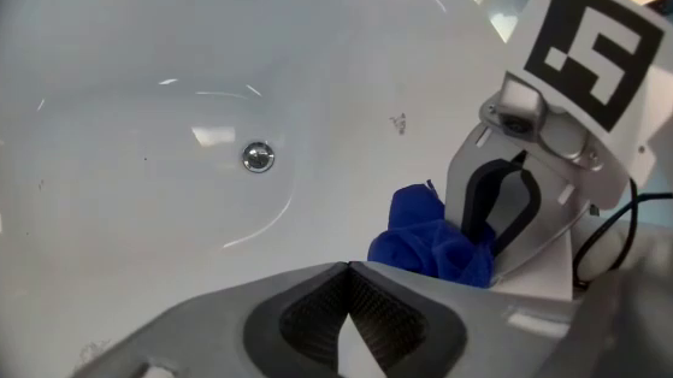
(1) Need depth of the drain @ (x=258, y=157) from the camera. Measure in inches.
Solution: 14in
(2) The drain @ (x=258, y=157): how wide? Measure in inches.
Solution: 3in
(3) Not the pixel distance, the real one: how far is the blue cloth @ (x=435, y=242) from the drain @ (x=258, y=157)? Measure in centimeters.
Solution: 36cm
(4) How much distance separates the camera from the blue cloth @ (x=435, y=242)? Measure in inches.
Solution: 5in
